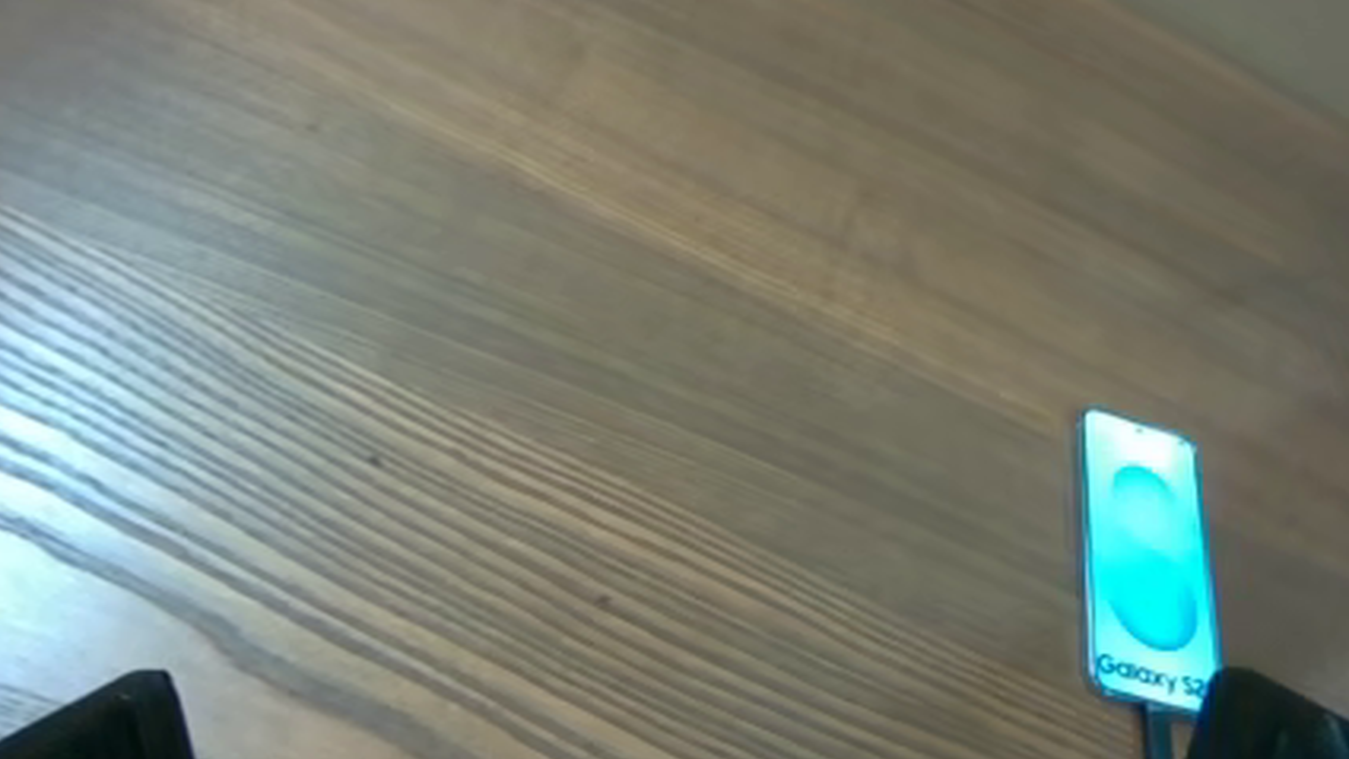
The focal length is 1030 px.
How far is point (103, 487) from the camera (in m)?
0.36
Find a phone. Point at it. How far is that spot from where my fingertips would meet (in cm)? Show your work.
Where the fingertips would meet: pixel (688, 725), depth ≈ 9.5 cm
Phone: pixel (1150, 598), depth ≈ 48.5 cm
Forward = object depth − fingertip depth = 48.5 − 9.5 = 39.0 cm
Right of the fingertips ≈ 21.4 cm
Down from the fingertips ≈ 7.9 cm
Straight-line distance = √(forward² + right² + down²) = √(39.0² + 21.4² + 7.9²) = 45.2 cm
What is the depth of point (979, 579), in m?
0.46
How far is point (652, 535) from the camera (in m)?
0.42
